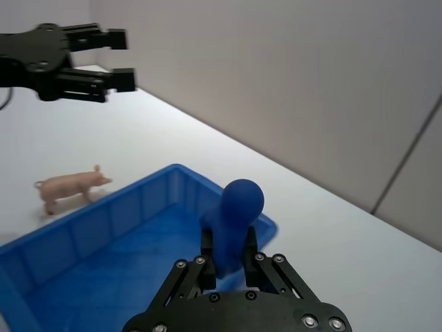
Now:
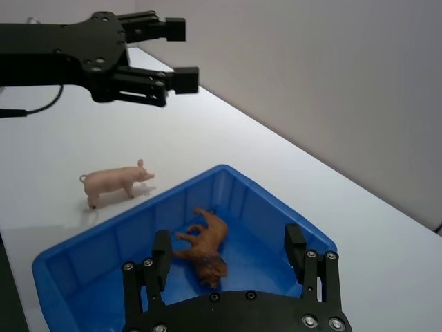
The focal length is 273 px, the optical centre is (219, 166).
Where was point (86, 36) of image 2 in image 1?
[31, 45]
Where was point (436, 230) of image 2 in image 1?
[372, 212]
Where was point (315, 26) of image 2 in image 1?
[254, 37]
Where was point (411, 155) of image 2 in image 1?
[343, 147]
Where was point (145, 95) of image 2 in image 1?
[88, 93]
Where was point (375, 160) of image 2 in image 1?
[316, 154]
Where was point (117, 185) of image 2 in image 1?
[74, 189]
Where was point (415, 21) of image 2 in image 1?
[332, 32]
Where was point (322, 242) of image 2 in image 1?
[264, 223]
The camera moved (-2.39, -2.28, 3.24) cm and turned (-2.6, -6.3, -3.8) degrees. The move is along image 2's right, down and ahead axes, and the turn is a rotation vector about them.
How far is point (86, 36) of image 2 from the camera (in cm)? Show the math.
Same point in image 1: (31, 45)
Lens distortion: small
Corrected for the turn = (31, 45) rotated by (2.6, 6.3, 3.8) degrees = (77, 27)
Disparity in x = 77 - 86 = -9 px, too small to triangulate
Depth ~ 19.6 cm
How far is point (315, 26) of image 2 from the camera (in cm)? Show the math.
Same point in image 1: (254, 37)
Lens distortion: small
Corrected for the turn = (254, 37) rotated by (2.6, 6.3, 3.8) degrees = (296, 22)
Disparity in x = 296 - 315 = -19 px
Pixels from centre = 296 - 219 = 77 px
Depth = (focal length * move right - pixels from centre * move ahead) / disparity = (273 * (-2.39) - 77 * 3.24) / (-19) = (-652.47 - 249.48) / (-19) = -901.95 / (-19) = 47.5 cm
